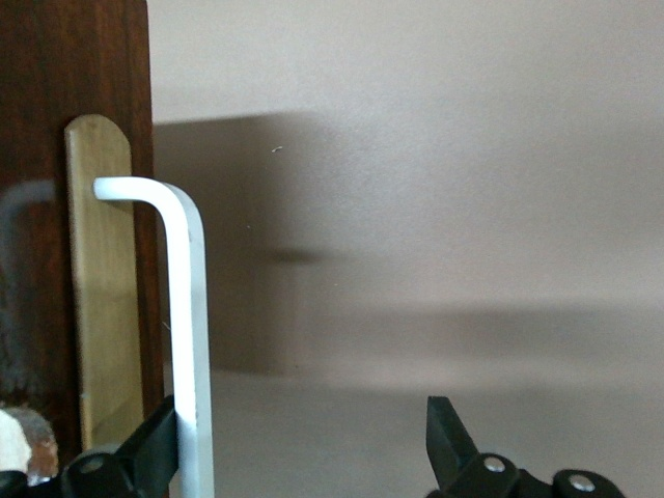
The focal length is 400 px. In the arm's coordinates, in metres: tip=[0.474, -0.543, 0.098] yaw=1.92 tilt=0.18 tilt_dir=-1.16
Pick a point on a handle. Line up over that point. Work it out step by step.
Handle: pixel (185, 243)
Going straight down, the gripper lands at: (347, 331)
Gap right in the picture ~ -0.030 m
Gap up in the picture ~ 0.070 m
Picture right, in the arm's axes = (cos(yaw), sin(yaw)) = (cos(1.92), sin(1.92)) = (-0.342, 0.940)
Picture up, in the arm's axes = (-sin(yaw), cos(yaw)) = (-0.940, -0.342)
Move = gap right * picture right + gap up * picture up = -0.030 * (-0.342, 0.940) + 0.070 * (-0.940, -0.342) = (-0.056, -0.052) m
Goal = tip + move = (0.474, -0.543) + (-0.056, -0.052) = (0.418, -0.595) m
Length of the move = sqrt((-0.056)**2 + (-0.052)**2) = 0.076 m
Already lined up (within 0.02 m)? 0.076 >= 0.02, so no
